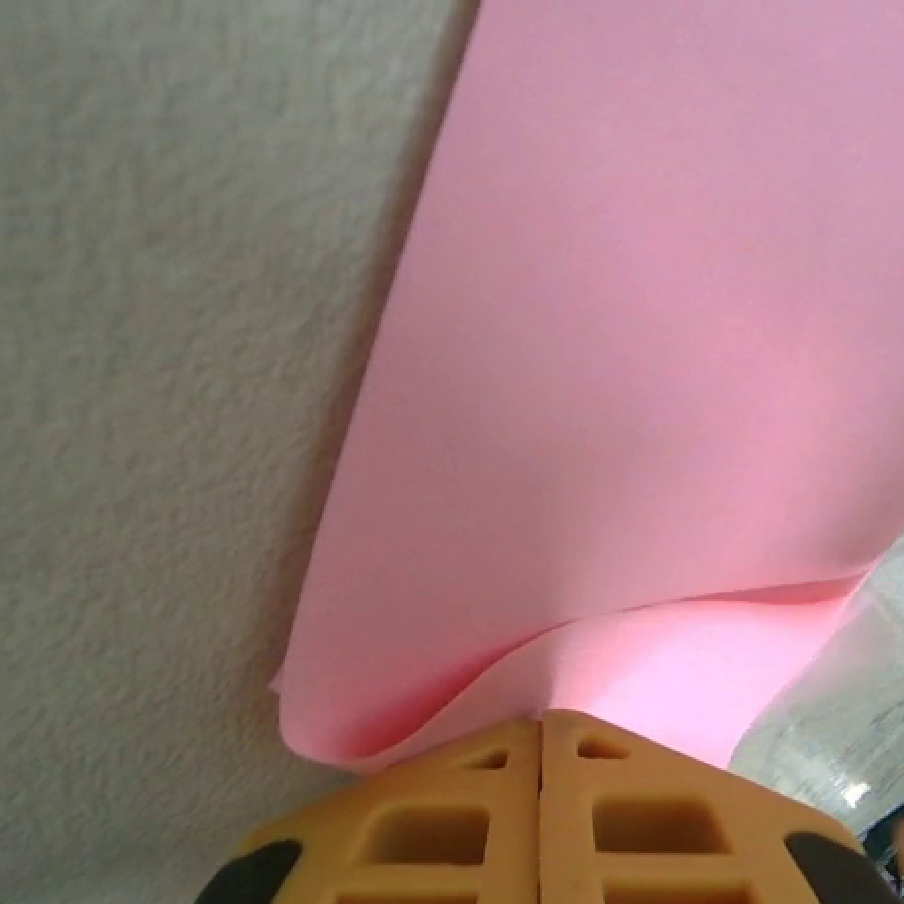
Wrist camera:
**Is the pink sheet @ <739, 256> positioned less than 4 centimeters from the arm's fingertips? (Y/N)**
N.

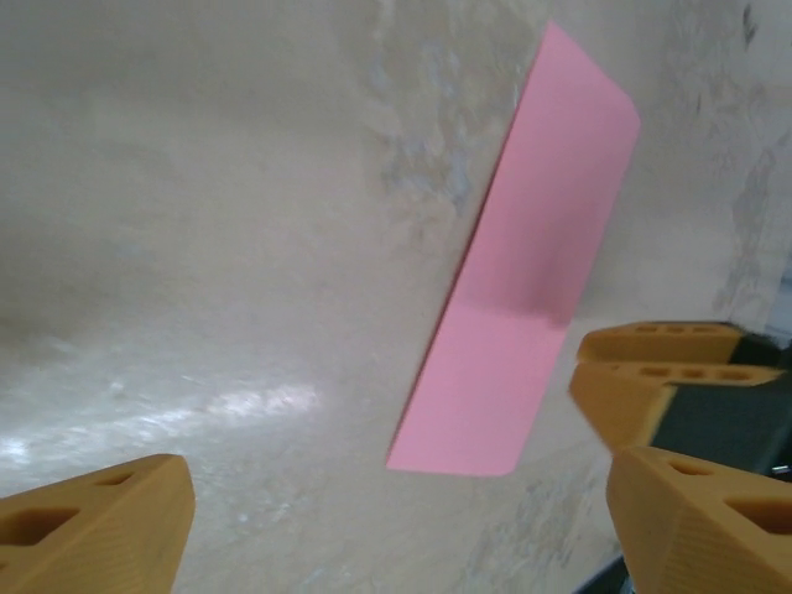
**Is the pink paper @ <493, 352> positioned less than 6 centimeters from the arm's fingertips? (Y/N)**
N.

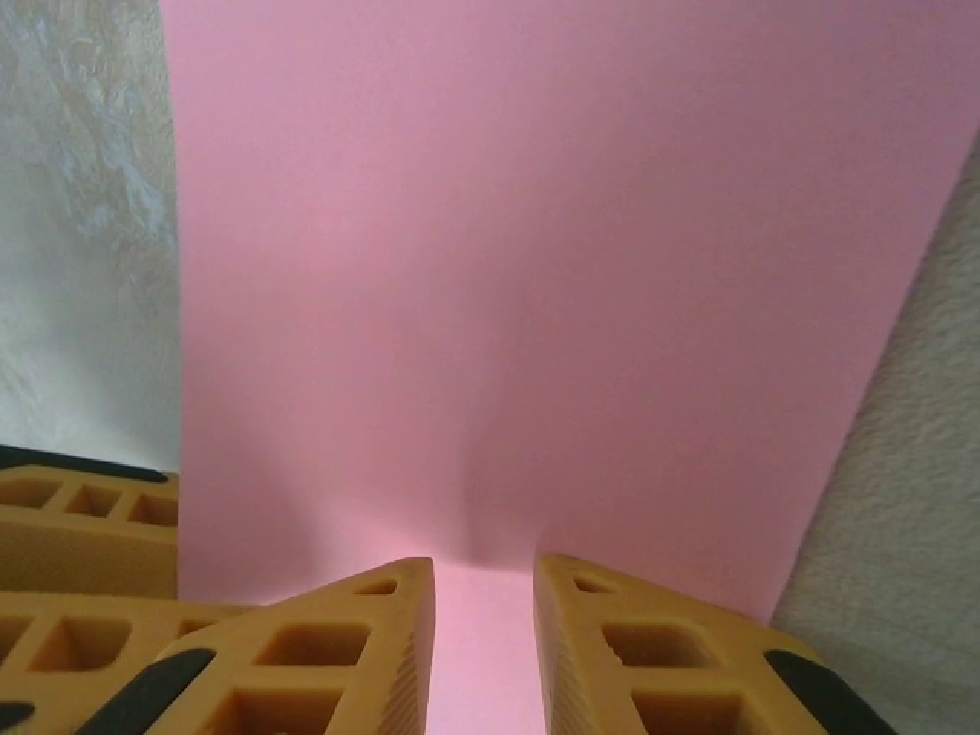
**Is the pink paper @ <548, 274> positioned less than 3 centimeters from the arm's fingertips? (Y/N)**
N.

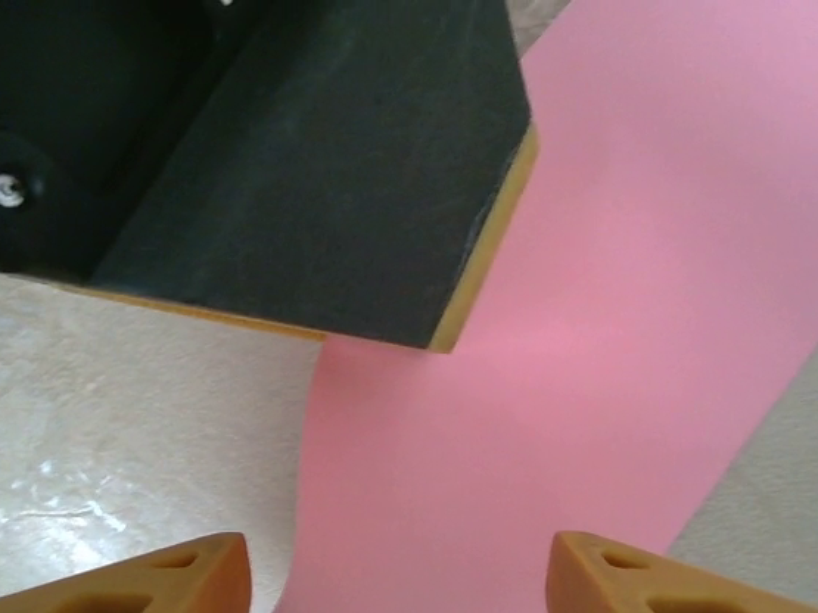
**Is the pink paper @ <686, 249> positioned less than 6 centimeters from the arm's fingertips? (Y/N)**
N.

